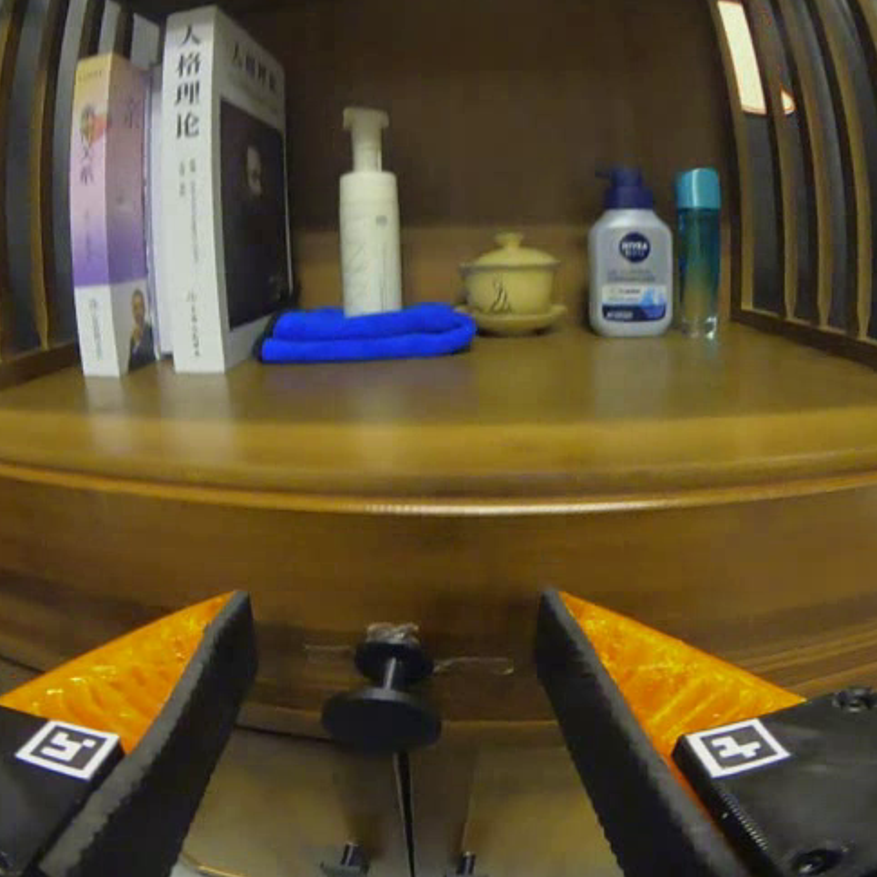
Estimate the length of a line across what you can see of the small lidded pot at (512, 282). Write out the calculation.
True size ≈ 7.1 cm
Edge pixels: (462, 288), (560, 280)
Apparent size = √((560 − 462)² + (288 − 280)²) = 98 px
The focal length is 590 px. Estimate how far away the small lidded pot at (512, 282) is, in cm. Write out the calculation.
Depth = focal length × true size / apparent size = 590 × 7.1 / 98 = 42.7 cm
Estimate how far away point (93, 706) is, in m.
0.080
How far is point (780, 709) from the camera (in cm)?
6.7
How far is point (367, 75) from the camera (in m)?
0.478
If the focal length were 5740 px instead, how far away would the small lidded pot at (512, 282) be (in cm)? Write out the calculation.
Depth = focal length × true size / apparent size = 5740 × 7.1 / 98 = 415.9 cm
